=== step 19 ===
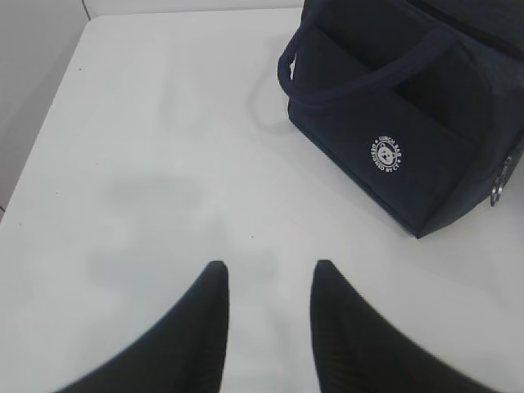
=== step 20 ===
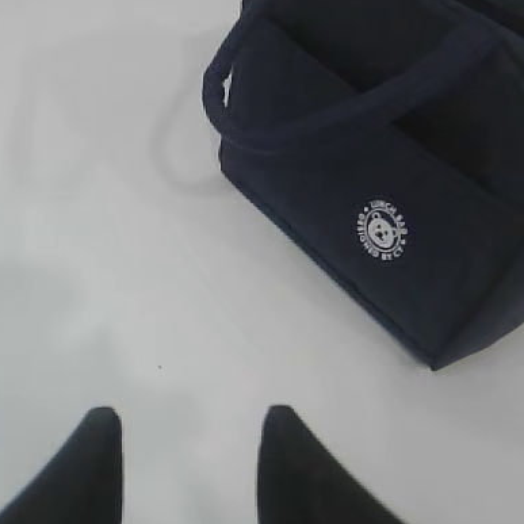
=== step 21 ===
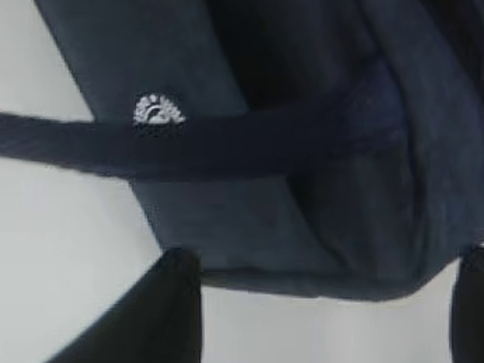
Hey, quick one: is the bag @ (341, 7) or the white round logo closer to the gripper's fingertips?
the bag
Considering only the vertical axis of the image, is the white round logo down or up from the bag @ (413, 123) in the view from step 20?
down
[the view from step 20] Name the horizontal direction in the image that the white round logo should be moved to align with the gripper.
left
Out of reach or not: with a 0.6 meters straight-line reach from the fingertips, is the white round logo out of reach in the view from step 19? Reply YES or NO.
NO
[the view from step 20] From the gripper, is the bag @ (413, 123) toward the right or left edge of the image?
right
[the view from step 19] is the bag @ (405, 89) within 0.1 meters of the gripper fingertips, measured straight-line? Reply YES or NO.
NO
